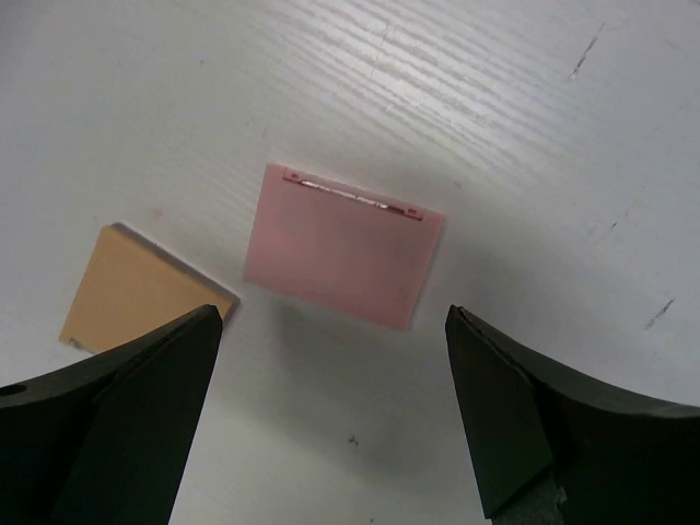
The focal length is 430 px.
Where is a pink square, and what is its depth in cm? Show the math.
Location: (342, 245)
Endpoints: (254, 221), (428, 275)
Size in pixels = sqrt((428 - 254)**2 + (275 - 221)**2) = 182 px
True size ~ 7.6 cm
Distance from the camera = focal length * true size / size in pixels = 430 * 7.6 / 182 = 18.0 cm
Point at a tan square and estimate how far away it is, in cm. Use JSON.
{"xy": [138, 290], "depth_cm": 19.4}
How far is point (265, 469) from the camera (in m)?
0.219
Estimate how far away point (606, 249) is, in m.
0.167
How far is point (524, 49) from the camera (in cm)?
15.4
